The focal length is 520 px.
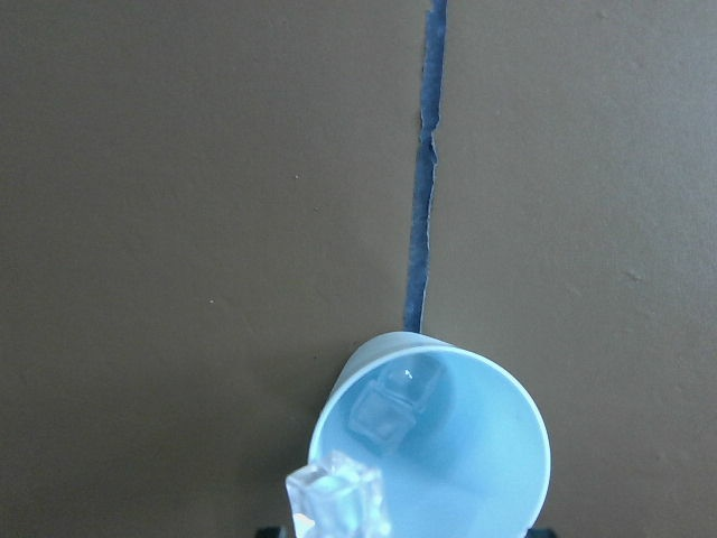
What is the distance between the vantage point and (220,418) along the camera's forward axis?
24.4cm

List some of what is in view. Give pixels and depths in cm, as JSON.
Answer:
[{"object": "ice cube", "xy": [336, 498], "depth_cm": 17.2}]

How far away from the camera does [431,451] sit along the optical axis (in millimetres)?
235

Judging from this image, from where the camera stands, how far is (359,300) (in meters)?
0.245

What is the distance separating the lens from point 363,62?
0.783 ft

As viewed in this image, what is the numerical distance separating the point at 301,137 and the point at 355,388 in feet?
0.390

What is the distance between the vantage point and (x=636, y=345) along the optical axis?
10.06 inches

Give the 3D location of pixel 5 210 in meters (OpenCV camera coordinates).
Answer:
(-0.159, -0.026, 0.232)

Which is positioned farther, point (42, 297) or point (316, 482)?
point (42, 297)

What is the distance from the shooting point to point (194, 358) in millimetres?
241

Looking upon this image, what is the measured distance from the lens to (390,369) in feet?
0.795

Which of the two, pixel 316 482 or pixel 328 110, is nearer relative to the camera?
pixel 316 482

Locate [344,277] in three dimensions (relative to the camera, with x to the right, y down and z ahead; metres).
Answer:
(-0.007, 0.005, 0.244)

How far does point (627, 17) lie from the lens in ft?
0.807

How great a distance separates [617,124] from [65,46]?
25.7 cm

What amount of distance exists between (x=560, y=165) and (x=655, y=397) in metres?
0.125

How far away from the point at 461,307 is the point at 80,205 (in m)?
0.182

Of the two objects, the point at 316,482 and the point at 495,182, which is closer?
the point at 316,482
